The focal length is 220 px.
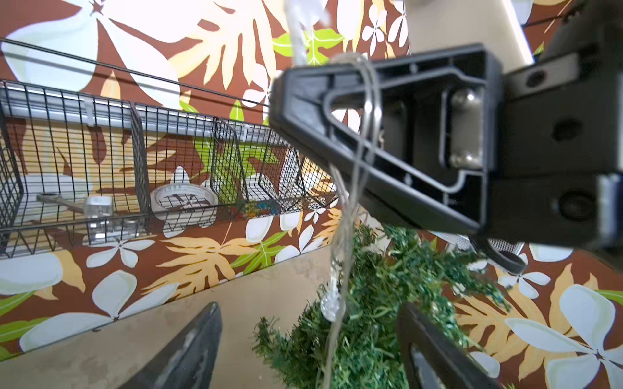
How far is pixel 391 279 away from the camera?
17.1cm

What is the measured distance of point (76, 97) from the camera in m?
0.255

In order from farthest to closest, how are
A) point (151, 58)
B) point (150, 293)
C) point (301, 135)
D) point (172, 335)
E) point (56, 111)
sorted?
point (150, 293) > point (172, 335) > point (151, 58) > point (56, 111) > point (301, 135)

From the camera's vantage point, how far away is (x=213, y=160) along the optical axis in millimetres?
430

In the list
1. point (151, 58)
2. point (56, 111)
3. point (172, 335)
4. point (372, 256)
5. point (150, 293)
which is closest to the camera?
point (372, 256)

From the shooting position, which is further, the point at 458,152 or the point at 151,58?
the point at 151,58

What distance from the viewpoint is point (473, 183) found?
0.077 meters

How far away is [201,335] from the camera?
0.254ft

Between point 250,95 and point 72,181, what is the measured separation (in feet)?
0.968

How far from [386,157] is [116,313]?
0.603 m

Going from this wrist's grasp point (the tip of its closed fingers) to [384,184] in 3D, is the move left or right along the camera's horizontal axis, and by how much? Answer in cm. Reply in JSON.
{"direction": "right", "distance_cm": 2.4}

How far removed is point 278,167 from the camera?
1.805 feet

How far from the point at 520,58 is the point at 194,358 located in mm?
165

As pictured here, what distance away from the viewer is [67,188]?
0.309 meters

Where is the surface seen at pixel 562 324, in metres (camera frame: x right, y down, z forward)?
(0.580, 0.287, 0.500)

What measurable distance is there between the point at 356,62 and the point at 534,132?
6.6 centimetres

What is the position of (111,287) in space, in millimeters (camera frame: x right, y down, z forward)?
(-376, 170, 411)

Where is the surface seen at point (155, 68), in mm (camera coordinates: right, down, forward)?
(-222, -167, 312)

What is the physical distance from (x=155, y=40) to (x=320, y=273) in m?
0.655

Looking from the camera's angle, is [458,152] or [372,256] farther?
[372,256]

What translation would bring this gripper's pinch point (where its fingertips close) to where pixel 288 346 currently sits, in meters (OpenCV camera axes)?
(-0.024, 0.112, 0.149)

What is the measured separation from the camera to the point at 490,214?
0.077 metres

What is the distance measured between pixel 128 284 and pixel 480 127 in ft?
1.904

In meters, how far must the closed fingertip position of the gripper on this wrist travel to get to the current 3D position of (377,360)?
0.119

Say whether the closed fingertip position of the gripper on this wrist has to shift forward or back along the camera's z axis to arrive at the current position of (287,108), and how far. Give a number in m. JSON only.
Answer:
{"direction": "back", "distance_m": 0.037}

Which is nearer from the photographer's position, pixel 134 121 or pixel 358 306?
pixel 358 306

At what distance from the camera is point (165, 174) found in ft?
1.265
